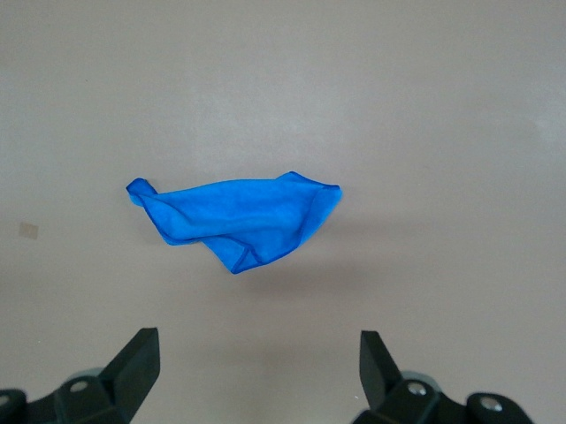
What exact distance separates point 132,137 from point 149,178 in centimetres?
7.0

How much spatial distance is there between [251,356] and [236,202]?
0.268 metres

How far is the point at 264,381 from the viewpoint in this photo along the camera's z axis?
0.593 m

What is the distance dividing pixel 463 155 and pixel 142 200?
519 mm

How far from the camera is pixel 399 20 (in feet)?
1.715

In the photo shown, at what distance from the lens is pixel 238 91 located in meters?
0.534

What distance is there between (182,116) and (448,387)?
64.7cm

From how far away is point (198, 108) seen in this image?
53.6 centimetres

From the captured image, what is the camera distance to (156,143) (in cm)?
54.2

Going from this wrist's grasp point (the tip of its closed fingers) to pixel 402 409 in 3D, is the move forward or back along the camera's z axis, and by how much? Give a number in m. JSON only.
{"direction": "back", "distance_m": 0.069}

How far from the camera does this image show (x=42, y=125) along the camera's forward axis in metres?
0.535

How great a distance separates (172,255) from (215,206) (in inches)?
4.45

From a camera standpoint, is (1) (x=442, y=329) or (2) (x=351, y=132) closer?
(2) (x=351, y=132)

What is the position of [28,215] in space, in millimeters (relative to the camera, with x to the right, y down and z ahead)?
(-418, 3, 552)

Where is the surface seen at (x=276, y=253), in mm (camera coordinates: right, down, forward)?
(-15, 65, 561)

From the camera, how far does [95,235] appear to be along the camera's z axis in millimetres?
559

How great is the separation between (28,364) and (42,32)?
0.545 m

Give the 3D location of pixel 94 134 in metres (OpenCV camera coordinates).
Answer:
(-0.303, -0.125, 0.538)

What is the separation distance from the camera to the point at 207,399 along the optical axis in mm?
596

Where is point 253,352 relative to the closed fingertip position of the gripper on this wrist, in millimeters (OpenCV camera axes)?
(-44, 181, 424)

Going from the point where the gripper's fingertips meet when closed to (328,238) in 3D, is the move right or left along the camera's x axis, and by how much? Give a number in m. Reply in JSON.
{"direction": "right", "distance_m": 0.082}

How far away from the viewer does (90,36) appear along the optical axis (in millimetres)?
519

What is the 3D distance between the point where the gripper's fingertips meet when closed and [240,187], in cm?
39.8

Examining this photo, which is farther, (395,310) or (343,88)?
(395,310)
